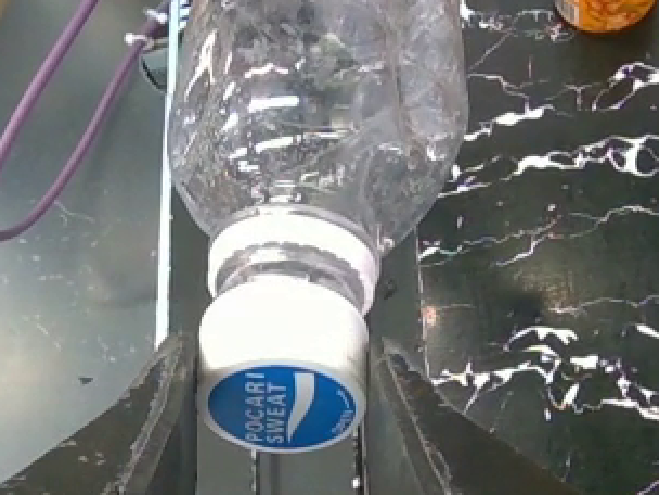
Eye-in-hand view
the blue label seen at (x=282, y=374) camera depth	13.2 centimeters
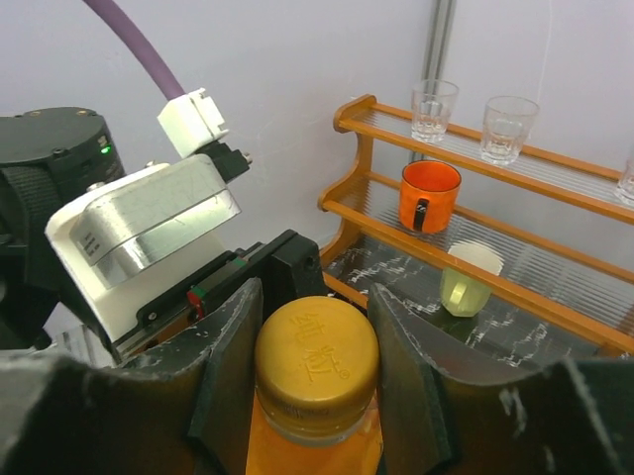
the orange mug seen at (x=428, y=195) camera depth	55.3 centimeters
